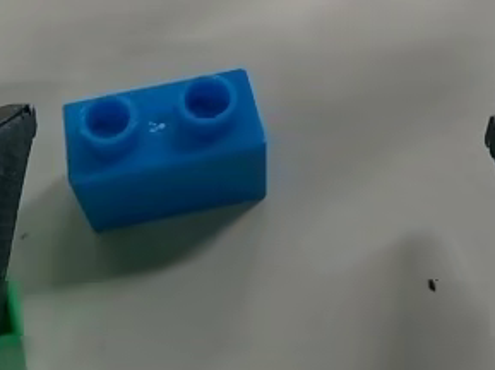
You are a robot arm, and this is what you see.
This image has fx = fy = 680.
Which vertical rule-of-thirds line is the blue block at (165, 149) nearer to: left or right?
Answer:
Left.
After turning this image 90 degrees to the right, is the blue block at (165, 149) in the top or bottom half?
Answer:
Top.
